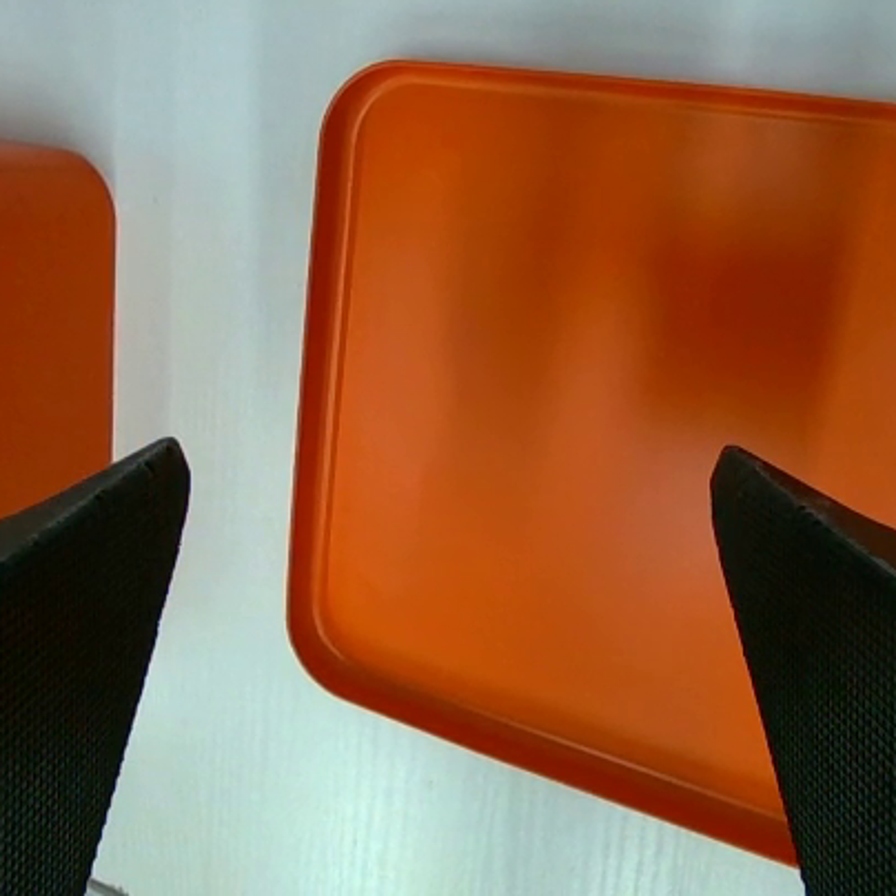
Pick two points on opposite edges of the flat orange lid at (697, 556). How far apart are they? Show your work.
Physical size ≈ 19.1 cm
Edges: (670, 822), (745, 90)
Apparent size = √((745 - 670)² + (822 - 90)²) = 736 px
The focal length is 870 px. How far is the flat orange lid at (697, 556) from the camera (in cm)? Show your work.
Distance = focal length · physical size / apparent size = 870 · 19.1 / 736 = 22.6 cm
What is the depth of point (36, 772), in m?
0.098
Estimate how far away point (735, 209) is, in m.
0.201
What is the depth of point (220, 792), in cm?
30.5
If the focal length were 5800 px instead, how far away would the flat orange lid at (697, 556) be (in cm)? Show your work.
Distance = focal length · physical size / apparent size = 5800 · 19.1 / 736 = 150.5 cm
